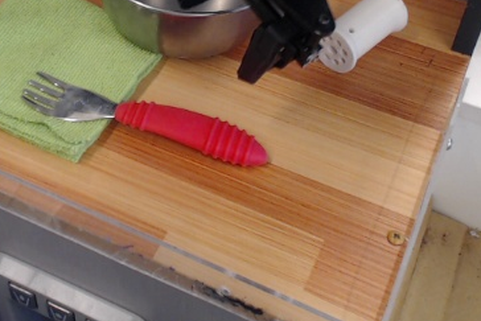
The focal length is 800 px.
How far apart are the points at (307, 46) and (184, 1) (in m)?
0.084
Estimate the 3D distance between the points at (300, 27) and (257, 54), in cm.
2.8
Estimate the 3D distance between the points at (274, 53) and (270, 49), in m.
0.003
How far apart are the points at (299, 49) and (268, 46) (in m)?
0.014
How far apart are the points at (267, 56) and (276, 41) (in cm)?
1.3
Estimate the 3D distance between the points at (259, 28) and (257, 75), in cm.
3.2
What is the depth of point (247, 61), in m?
0.396
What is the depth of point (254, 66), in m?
0.393
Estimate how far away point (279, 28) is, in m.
0.370
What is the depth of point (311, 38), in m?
0.365
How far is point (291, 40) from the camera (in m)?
0.373
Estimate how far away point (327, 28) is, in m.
0.356
